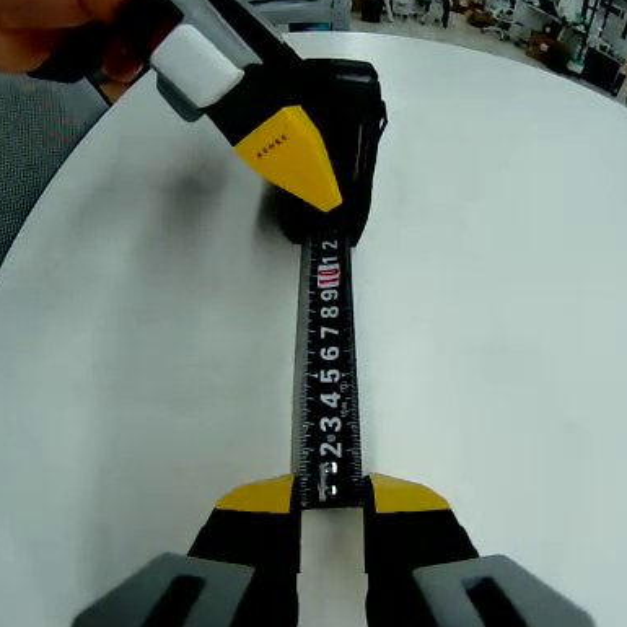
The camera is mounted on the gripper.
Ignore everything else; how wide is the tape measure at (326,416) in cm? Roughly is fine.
Around 2 cm.

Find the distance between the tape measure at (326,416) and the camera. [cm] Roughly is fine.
Around 12 cm.

